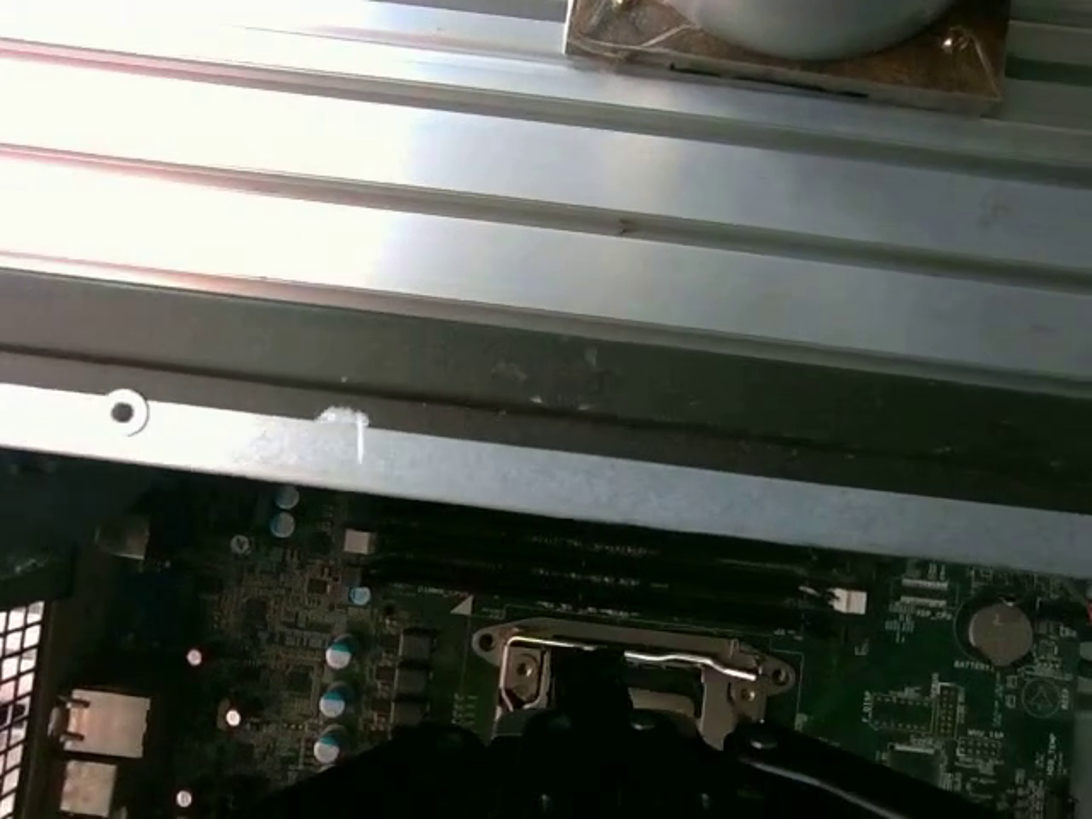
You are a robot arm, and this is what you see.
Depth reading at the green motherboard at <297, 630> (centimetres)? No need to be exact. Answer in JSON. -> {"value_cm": 21}
